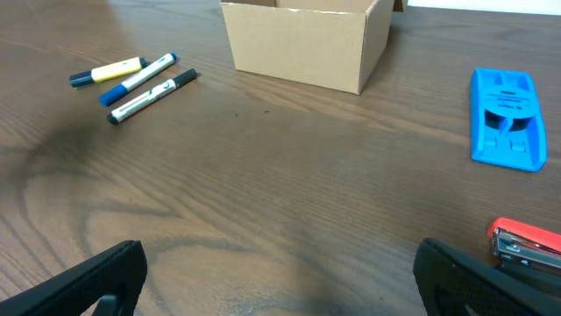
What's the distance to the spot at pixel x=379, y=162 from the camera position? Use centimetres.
28.3 cm
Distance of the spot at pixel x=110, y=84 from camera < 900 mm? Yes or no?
yes
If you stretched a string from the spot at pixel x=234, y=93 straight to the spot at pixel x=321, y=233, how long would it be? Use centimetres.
23.5 cm
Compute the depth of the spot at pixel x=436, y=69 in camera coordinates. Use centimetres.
37.9 cm
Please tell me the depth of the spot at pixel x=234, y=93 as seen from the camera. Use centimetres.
39.2 cm
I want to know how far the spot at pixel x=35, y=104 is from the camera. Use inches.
17.0 in
